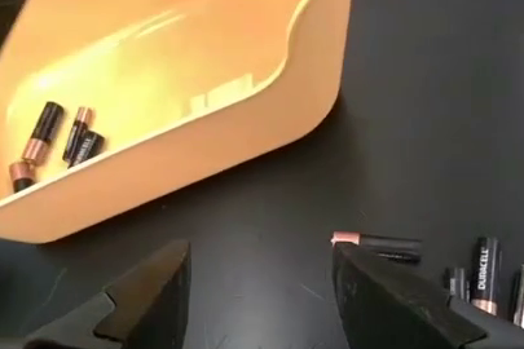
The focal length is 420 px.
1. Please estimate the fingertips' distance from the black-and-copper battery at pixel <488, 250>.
My estimate: 0.149 m.
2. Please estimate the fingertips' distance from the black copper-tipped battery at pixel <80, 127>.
My estimate: 0.246 m.
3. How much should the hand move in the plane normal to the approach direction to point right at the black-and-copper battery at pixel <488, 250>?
Shift 0.117 m right and 0.041 m down.
